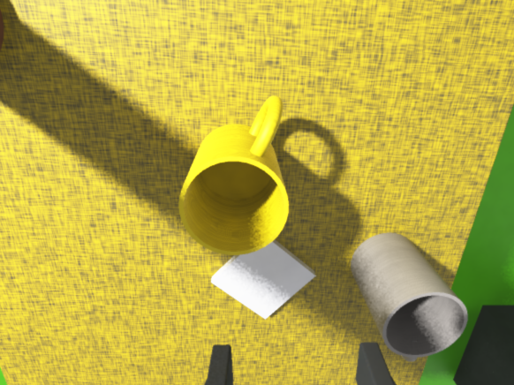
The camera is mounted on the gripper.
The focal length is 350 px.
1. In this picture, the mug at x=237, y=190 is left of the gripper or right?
left
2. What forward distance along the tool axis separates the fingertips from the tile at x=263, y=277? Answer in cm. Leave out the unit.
20.7
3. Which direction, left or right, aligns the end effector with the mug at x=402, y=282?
right
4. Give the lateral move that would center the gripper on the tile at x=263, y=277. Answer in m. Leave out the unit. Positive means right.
-0.012
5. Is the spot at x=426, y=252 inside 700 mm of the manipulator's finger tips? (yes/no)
Yes.
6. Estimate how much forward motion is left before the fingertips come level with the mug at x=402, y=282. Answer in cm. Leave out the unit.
14.5
